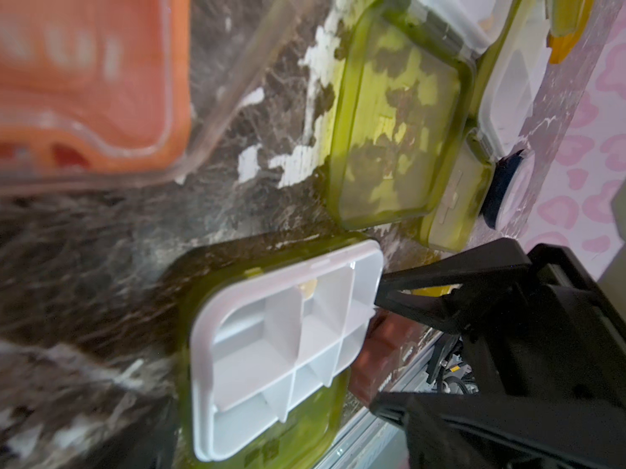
which direction does the cross-marked lime lid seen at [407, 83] need to be dragged to reach the white divided pillbox tray seen at [278, 333], right or left? Answer: left
can you tell me if the cross-marked lime lid is down or up from the white divided pillbox tray seen at [278, 333] in the picture? Answer: up
